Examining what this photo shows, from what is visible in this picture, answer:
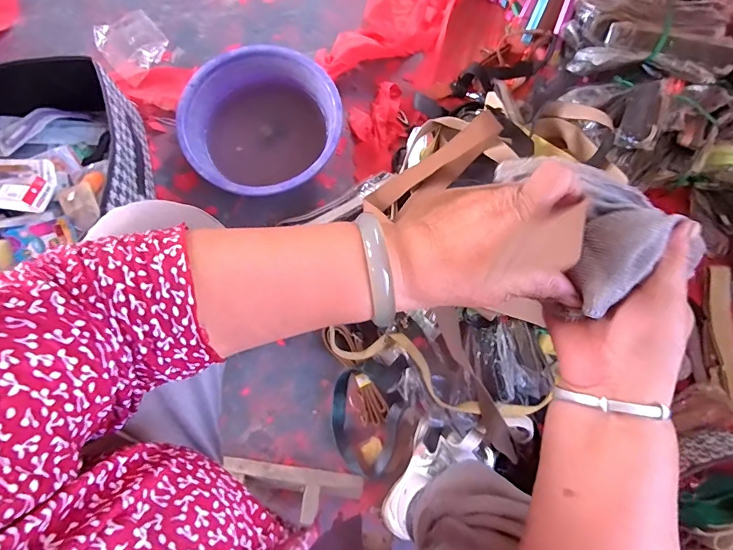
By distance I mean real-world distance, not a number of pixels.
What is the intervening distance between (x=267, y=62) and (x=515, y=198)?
695mm

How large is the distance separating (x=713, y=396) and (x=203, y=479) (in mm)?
865

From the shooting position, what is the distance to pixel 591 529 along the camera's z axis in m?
0.257

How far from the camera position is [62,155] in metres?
0.751

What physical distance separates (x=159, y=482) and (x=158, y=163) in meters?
0.745

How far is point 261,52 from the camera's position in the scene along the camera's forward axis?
2.532 feet

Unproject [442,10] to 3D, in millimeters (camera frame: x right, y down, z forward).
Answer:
(169, -594, 914)

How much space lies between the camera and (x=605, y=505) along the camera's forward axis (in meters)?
0.257

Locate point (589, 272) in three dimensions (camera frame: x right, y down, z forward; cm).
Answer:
(14.1, -0.3, 27.6)

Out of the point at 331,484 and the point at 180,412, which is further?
the point at 331,484

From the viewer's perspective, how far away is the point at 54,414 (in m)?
0.206

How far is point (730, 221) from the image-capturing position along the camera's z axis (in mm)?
852

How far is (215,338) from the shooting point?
0.266 m

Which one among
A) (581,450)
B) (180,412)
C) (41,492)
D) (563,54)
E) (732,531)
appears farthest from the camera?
(563,54)

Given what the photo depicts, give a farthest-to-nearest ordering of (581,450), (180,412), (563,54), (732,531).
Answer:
1. (563,54)
2. (732,531)
3. (180,412)
4. (581,450)

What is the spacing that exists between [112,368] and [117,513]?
0.071 m

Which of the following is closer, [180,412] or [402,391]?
[180,412]

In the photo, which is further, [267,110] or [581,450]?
[267,110]

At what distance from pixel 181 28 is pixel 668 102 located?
3.209 feet

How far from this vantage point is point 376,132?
33.30 inches

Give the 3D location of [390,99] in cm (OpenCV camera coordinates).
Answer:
(4.8, -36.3, 85.2)

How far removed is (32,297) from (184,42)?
2.849 feet

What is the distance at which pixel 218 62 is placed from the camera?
0.759 meters
